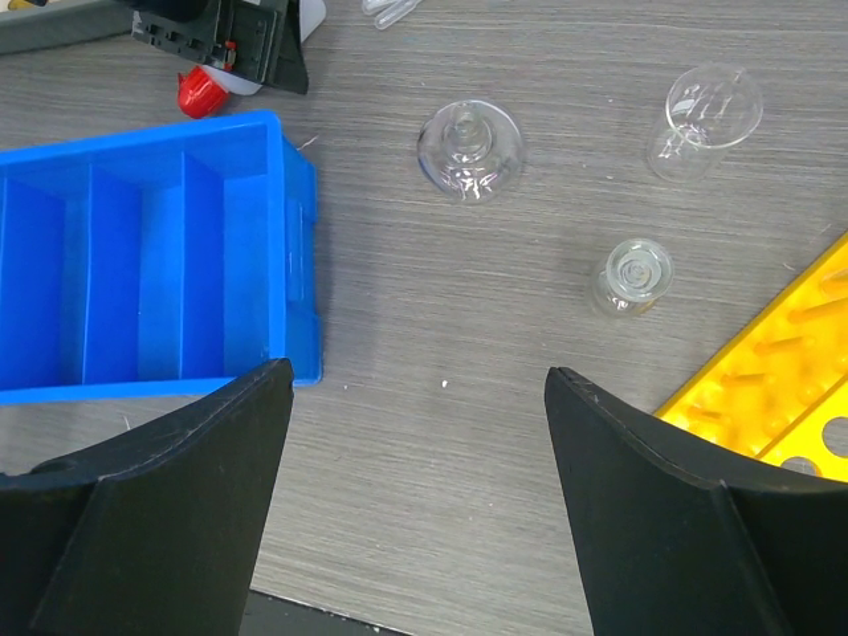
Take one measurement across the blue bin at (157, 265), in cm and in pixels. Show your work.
Physical size ~ 19.5 cm
Opposite edges: (149, 130), (163, 393)
Size in pixels = sqrt((163 - 149)**2 + (393 - 130)**2) = 263 px
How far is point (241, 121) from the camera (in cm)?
36.9
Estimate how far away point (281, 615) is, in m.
0.404
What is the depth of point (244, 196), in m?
0.453
